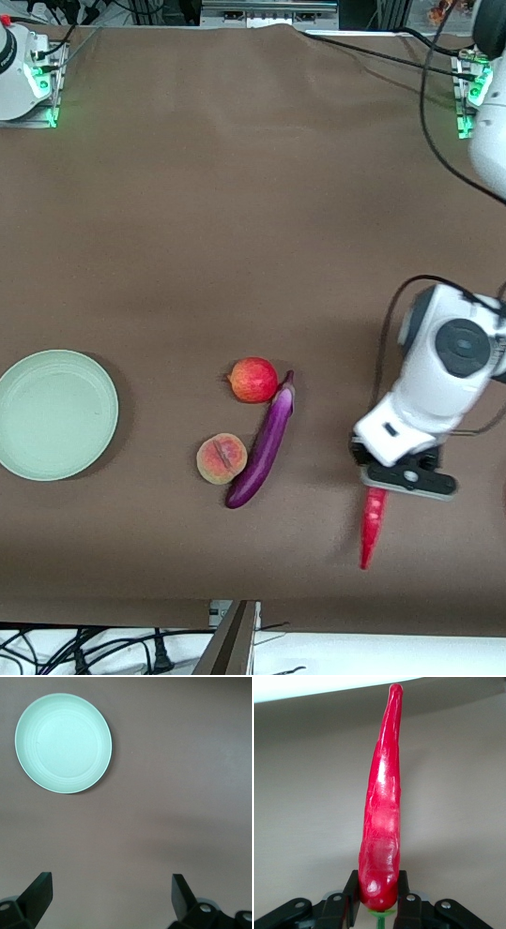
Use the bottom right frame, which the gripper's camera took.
Camera distance of the spot at [268, 755]? [centimetres] Leave out the unit.
25.3
What distance separates the spot at [396, 705] from the chili at [382, 813]? [centimetres] Leave out the unit.
8.6
Which one is more distant from the lens: the spot at [302, 859] or the spot at [383, 787]?
spot at [302, 859]
Give me the direct distance from the spot at [314, 831] to the spot at [443, 831]. [centimetres] Leave out the unit.
14.7
What's the straight distance from the spot at [268, 755] over to the spot at [446, 879]? [centimetres] Leave out the unit.
25.4
Work out how far the chili at [382, 813] is from the camera's viewpoint. [centimetres] Leave out the unit.
14.6
So how far is the spot at [302, 859] from the spot at [383, 787]? [centimetres] Leave out the unit.
13.8
